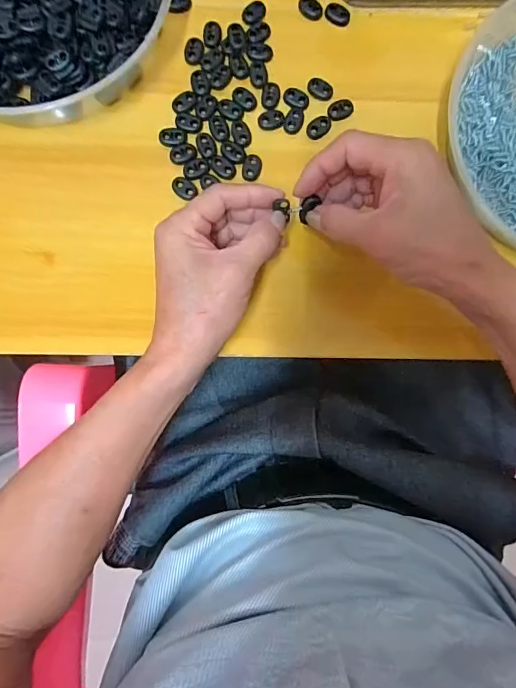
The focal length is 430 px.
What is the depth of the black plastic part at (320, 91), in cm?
36.1
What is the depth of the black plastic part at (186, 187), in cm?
35.1
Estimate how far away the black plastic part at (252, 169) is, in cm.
35.4
